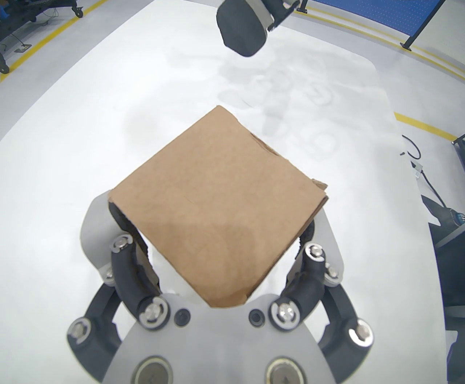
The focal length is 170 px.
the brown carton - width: 7.8 cm
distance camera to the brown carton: 8.4 cm
